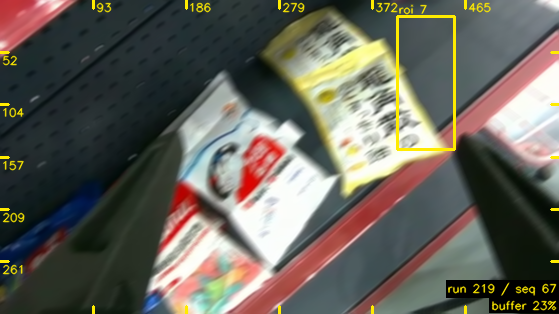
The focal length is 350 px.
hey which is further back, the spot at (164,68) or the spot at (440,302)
the spot at (440,302)
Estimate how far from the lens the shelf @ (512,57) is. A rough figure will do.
46 centimeters
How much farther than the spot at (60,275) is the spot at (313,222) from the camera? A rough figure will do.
37 centimeters
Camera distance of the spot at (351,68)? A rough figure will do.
50 centimeters
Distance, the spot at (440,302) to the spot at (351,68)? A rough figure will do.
59 centimeters
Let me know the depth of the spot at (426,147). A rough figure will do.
42 centimeters
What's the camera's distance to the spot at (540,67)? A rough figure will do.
47 centimeters
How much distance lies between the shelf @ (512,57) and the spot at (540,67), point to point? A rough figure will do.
5 centimeters
